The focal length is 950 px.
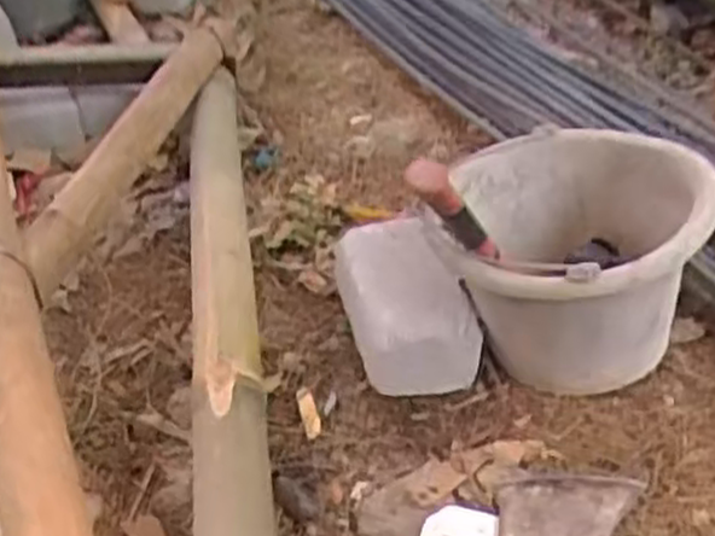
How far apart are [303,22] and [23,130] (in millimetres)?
502

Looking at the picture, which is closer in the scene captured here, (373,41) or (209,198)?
(209,198)

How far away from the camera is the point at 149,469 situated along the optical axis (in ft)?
2.761

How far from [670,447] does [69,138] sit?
2.975 ft

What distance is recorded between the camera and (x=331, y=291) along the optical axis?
1.033m

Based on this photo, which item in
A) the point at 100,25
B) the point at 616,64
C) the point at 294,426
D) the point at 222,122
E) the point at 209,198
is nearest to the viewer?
the point at 294,426

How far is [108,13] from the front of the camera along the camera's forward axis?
5.334 feet

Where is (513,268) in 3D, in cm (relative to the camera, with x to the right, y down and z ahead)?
(12.5, 0.0, 76.6)

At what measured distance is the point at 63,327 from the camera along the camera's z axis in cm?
100.2

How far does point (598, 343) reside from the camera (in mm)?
840

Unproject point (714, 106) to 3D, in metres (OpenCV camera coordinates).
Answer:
(0.464, -0.210, 1.252)

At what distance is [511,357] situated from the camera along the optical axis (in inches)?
34.94

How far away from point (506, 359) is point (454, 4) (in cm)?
76.0

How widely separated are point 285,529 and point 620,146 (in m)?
0.476

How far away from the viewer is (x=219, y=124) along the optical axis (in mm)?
1147

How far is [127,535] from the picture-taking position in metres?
0.785

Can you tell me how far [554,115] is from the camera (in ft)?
4.028

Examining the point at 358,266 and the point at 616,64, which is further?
the point at 616,64

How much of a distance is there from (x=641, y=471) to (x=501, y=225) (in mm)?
285

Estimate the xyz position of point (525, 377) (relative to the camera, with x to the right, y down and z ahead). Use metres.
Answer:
(0.160, 0.104, 0.909)

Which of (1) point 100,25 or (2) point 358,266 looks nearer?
(2) point 358,266

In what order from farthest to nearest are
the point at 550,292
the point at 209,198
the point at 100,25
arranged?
the point at 100,25
the point at 209,198
the point at 550,292

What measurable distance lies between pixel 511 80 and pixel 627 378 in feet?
1.798
